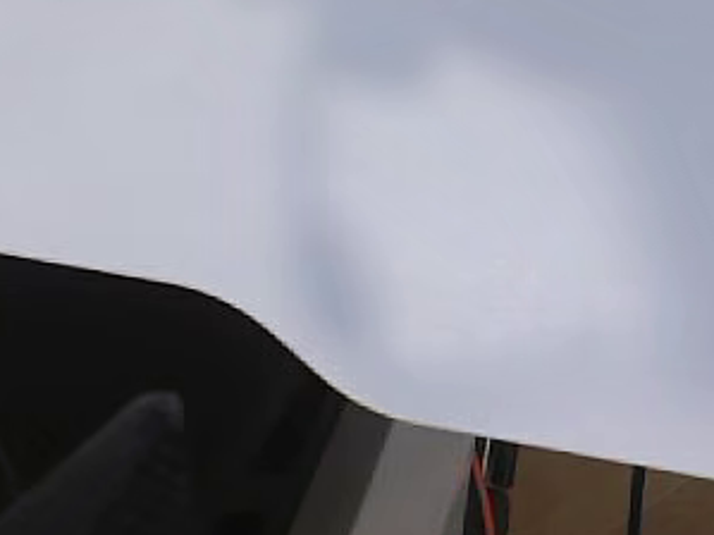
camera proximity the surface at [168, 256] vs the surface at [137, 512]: the surface at [137, 512]
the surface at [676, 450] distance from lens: 28.9cm
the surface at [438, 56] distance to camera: 27.6cm
